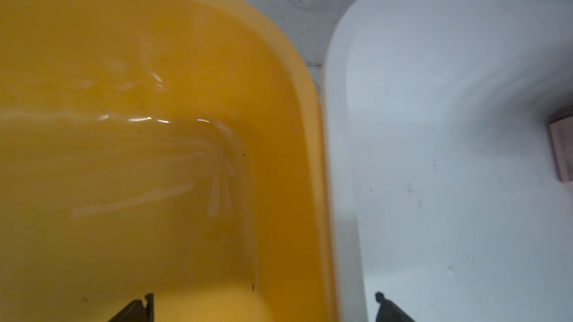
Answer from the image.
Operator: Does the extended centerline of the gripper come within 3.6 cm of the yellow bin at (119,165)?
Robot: no
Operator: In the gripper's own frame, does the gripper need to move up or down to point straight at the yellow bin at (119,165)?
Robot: up
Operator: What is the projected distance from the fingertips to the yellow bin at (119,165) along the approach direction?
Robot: approx. 5.7 cm
